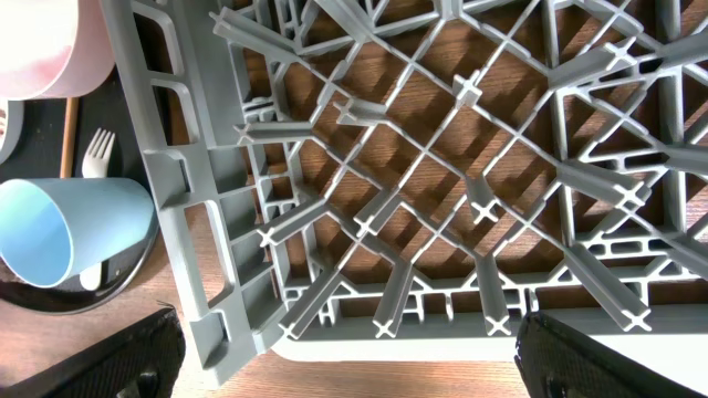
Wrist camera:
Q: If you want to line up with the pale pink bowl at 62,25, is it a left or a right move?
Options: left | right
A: left
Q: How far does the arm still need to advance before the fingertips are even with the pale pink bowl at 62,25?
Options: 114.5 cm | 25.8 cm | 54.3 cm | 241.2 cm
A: 25.8 cm
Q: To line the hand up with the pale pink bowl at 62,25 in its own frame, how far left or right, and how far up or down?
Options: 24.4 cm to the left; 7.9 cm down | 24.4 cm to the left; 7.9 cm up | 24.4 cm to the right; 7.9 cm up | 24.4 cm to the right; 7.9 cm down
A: 24.4 cm to the left; 7.9 cm up
